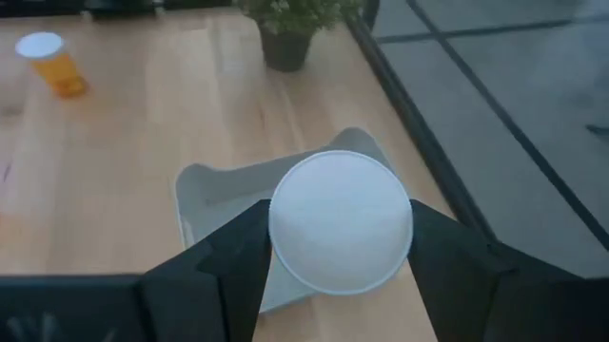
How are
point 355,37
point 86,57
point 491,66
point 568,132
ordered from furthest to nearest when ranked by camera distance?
point 491,66 > point 568,132 > point 355,37 > point 86,57

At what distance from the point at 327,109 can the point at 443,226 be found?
0.363 m

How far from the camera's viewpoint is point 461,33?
7.751 feet

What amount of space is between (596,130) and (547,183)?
0.670 m

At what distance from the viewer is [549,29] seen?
2.445 meters

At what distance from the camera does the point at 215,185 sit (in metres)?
0.308

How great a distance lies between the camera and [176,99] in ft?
1.352

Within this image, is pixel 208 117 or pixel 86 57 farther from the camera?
pixel 86 57

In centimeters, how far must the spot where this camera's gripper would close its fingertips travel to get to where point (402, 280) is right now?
24.6

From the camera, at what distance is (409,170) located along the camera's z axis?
394 millimetres

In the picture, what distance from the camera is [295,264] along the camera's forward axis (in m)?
0.095

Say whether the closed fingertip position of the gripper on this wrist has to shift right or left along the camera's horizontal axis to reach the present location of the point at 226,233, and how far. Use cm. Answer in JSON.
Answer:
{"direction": "left", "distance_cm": 3.0}

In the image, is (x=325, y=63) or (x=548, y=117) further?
(x=548, y=117)

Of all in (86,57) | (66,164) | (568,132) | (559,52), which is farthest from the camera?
(559,52)

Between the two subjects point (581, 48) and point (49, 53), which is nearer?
point (49, 53)

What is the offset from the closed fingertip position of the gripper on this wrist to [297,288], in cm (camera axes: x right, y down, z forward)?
(-1.5, 9.6, 19.1)

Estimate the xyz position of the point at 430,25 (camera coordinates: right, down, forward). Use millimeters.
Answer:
(1002, -1139, 2373)

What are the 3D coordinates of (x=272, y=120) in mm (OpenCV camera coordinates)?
(-39, -68, 411)

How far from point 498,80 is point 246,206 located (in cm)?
229.3

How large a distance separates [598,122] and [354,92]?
7.636ft

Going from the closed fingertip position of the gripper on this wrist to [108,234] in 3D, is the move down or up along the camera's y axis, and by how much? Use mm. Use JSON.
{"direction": "down", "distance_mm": 45}

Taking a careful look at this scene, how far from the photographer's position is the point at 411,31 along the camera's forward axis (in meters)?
2.284

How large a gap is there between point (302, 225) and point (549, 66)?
285.5cm

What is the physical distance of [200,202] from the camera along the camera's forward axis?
30.9cm

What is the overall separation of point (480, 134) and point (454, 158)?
27.3 cm

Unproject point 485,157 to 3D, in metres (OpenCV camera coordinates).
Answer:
(1.008, -0.077, 1.672)

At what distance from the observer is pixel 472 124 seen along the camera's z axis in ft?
5.902
